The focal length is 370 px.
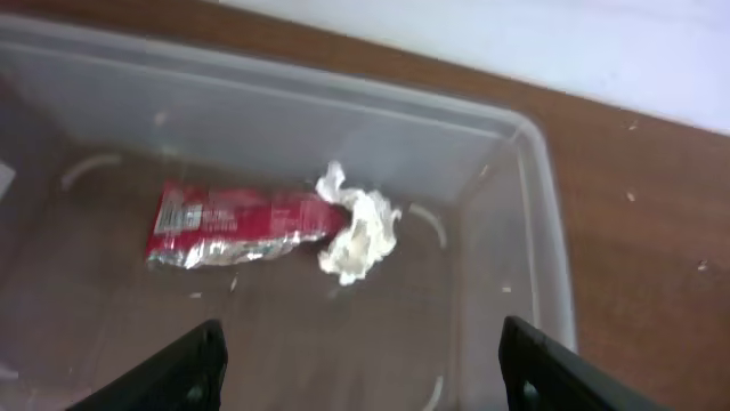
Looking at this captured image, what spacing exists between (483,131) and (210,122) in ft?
0.569

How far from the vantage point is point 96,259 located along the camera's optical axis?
0.238m

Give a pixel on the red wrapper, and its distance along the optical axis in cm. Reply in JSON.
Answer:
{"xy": [234, 223], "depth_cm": 23.9}

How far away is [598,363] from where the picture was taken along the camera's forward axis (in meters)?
0.254

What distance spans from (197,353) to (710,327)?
36.0 cm

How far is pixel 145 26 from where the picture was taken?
325 millimetres

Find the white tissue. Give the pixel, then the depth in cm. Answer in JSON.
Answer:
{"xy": [359, 233], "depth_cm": 24.5}

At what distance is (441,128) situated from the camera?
0.220m

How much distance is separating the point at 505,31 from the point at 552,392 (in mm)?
327

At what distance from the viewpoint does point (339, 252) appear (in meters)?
0.244

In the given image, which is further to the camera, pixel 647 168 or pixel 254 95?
pixel 647 168

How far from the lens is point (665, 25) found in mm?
293

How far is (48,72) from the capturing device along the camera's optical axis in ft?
0.716

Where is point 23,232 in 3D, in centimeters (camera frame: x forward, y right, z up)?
(23.8, -22.2, -1.7)

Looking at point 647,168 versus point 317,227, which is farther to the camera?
point 647,168

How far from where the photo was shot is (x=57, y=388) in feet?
0.677

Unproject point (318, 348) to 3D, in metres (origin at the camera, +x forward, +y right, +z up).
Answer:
(0.234, -0.030, -0.090)

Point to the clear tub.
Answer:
(536, 217)

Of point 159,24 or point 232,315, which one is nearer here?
point 232,315

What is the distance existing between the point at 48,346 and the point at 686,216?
480 millimetres
